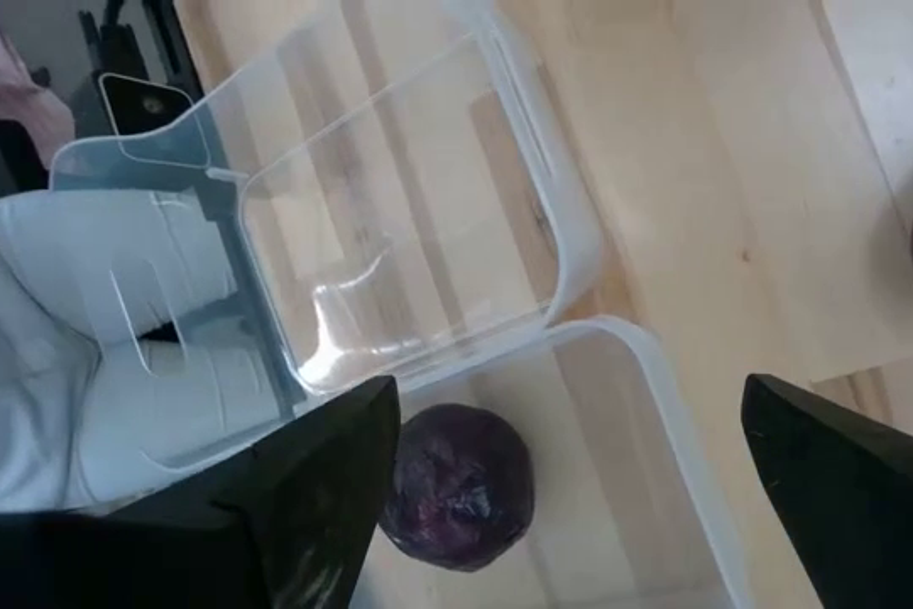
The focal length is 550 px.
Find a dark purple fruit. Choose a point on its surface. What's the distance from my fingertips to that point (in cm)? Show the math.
Where the fingertips would meet: at (573, 403), depth ~ 10.9 cm
Dark purple fruit: at (455, 518), depth ~ 20.2 cm
Ahead = object depth - fingertip depth = 20.2 - 10.9 = 9.3 cm
Right of the fingertips ~ -3.4 cm
Down from the fingertips ~ 5.8 cm
Straight-line distance = sqrt(ahead**2 + right**2 + down**2) = sqrt(9.3**2 + (-3.4)**2 + 5.8**2) = 11.5 cm
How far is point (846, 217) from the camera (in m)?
0.189
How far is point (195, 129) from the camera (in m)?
0.257
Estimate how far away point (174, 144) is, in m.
0.249
